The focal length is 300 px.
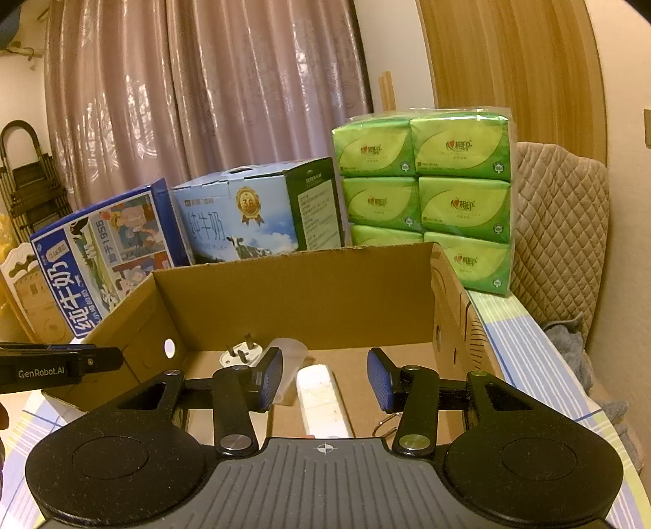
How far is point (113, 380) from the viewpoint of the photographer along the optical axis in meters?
0.24

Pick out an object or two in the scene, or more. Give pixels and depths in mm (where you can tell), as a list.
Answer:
- open cardboard box [293, 285]: 318 mm
- dark blue milk carton [101, 256]: 405 mm
- wire clip [387, 423]
- green tissue pack [427, 195]: 386 mm
- white three-pin plug [240, 355]: 334 mm
- white remote-like bar [323, 400]: 276 mm

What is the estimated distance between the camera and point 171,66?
1032mm

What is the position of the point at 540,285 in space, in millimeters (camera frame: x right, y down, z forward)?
(471, 9, 545)

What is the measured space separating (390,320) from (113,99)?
1710mm

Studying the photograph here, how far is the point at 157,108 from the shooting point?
3.765 ft

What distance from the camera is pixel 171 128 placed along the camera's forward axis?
1.19m

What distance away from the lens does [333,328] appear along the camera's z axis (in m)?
0.34

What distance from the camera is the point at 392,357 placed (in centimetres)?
33.0

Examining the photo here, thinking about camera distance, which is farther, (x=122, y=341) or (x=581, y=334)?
(x=581, y=334)

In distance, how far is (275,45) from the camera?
1031mm

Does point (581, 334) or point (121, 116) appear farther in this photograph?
point (121, 116)

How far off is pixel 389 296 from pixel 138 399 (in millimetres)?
270

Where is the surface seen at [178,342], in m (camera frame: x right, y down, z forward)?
(-0.196, 0.081, 0.372)

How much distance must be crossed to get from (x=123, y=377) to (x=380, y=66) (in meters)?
1.06

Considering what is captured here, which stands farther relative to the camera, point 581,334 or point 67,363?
point 581,334

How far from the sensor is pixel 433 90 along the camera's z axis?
1.514 ft

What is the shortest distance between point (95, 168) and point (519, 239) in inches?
74.83
